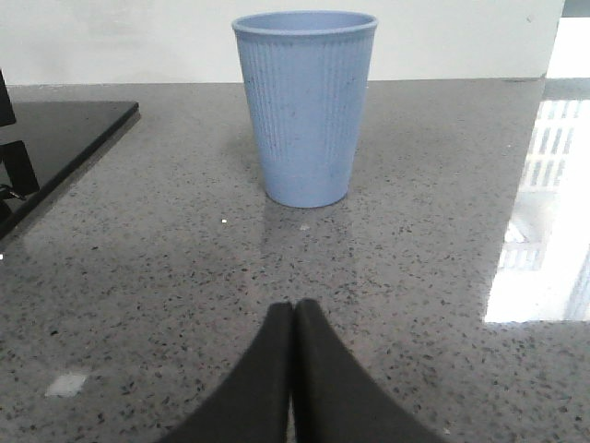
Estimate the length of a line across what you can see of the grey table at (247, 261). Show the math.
Real span: about 25.9 cm
Endpoints: (6, 261), (497, 261)
Span in pixels = 497 - 6 = 491 px
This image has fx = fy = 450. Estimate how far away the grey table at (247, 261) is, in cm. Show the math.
Distance = focal length * real span / span in pixels = 450 * 25.9 / 491 = 23.7 cm
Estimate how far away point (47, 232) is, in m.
0.27
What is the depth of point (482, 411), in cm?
16.2
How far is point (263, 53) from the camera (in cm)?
23.9
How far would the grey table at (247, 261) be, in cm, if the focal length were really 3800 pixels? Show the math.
Distance = focal length * real span / span in pixels = 3800 * 25.9 / 491 = 200.4 cm
